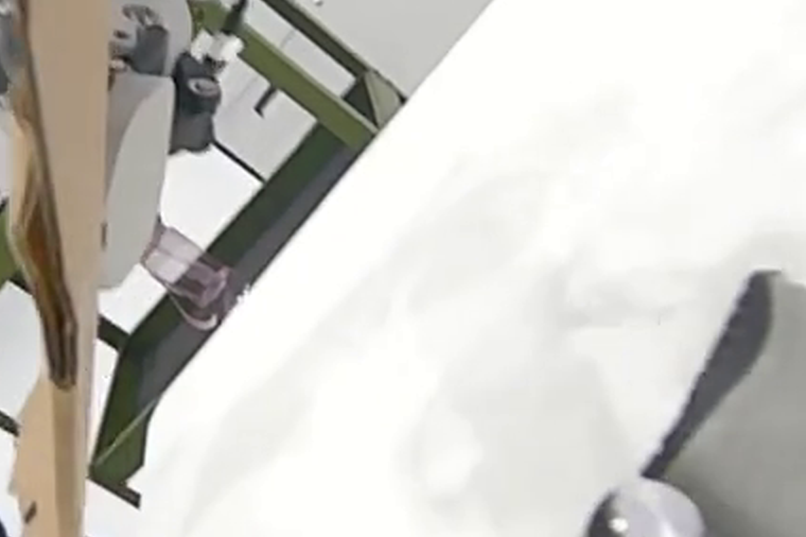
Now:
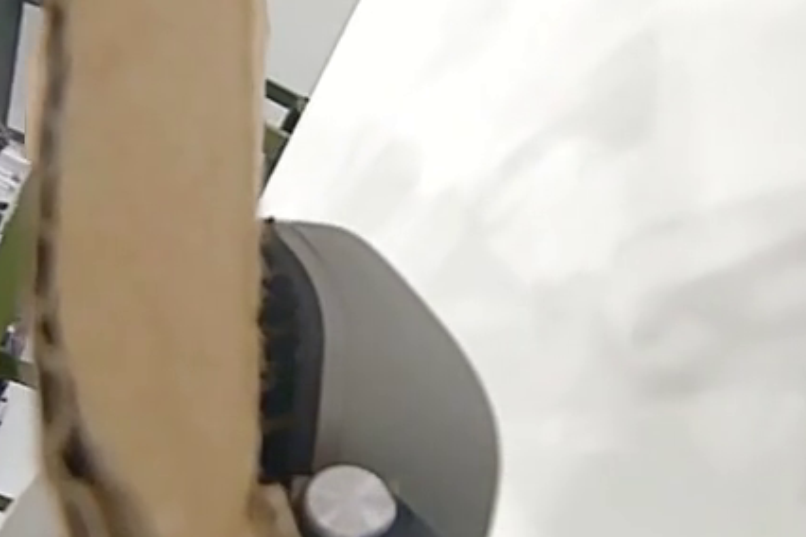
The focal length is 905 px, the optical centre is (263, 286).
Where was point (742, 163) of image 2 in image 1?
out of view
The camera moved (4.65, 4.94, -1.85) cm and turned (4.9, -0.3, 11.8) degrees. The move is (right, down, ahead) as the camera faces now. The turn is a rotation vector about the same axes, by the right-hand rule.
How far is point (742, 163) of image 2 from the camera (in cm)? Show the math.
Same point in image 1: out of view, so can't triangulate
Depth ~ 24.9 cm
